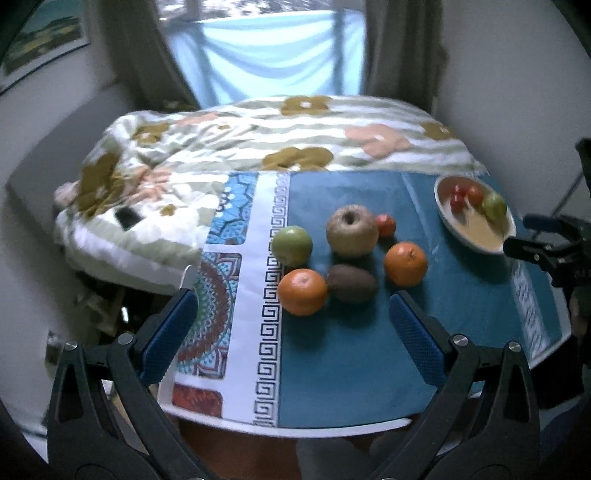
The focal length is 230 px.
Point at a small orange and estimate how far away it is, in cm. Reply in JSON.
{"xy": [302, 290], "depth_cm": 24.2}
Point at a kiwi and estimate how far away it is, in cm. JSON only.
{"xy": [349, 284], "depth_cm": 25.6}
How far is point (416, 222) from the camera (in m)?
0.35
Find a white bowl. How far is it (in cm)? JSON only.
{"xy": [446, 184], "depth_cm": 37.7}
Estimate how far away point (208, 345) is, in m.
0.24
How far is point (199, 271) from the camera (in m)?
0.31
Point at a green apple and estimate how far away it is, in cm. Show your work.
Position in the image: (292, 242)
Opposite edges: (271, 246), (312, 246)
Size in the image = 312 − 271 = 41 px
Physical size ≈ 5.3 cm
Distance from the camera = focal length × physical size ÷ size in the image = 230 × 5.3 ÷ 41 = 29.7 cm
